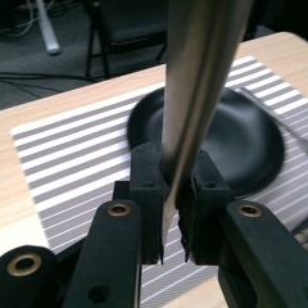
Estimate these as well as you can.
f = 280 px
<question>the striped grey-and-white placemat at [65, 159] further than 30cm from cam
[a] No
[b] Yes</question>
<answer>[b]</answer>
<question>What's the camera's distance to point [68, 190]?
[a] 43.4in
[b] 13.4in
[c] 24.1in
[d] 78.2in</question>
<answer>[b]</answer>
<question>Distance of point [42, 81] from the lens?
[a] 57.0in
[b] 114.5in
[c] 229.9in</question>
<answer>[a]</answer>
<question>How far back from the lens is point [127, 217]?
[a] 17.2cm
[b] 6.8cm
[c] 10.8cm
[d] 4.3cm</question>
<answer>[b]</answer>
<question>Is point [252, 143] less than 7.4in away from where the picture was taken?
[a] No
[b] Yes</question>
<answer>[a]</answer>
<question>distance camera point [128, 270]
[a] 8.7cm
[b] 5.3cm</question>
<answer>[b]</answer>
